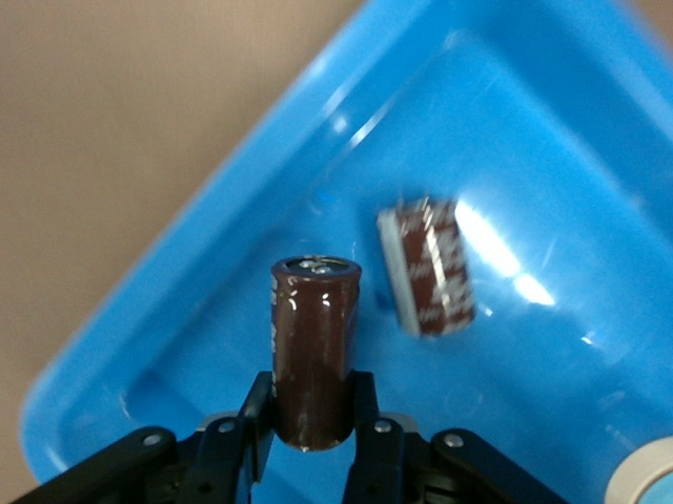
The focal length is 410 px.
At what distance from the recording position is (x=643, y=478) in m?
0.18

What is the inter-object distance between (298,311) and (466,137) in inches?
3.77

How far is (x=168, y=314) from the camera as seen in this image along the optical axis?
0.493ft

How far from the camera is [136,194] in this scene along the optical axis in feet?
0.54

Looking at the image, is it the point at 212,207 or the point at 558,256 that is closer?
the point at 212,207

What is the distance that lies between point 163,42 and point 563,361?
210mm

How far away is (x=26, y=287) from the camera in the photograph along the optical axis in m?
0.17

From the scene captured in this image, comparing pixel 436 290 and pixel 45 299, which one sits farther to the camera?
pixel 45 299

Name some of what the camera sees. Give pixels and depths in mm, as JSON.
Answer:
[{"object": "electrolytic capacitor", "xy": [315, 352], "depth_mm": 122}]

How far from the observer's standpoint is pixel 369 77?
0.424 feet

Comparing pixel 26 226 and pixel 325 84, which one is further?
pixel 26 226

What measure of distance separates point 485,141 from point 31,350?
0.695 feet

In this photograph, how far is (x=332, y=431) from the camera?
130 mm

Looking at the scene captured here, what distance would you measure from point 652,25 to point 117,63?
20.5 cm

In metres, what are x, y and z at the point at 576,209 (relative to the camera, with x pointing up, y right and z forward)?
(0.019, 0.096, 0.164)

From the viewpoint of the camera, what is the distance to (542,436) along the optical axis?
0.18 metres

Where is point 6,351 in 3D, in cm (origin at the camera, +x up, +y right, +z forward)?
(-4.2, -14.6, 17.8)

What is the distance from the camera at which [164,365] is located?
175mm
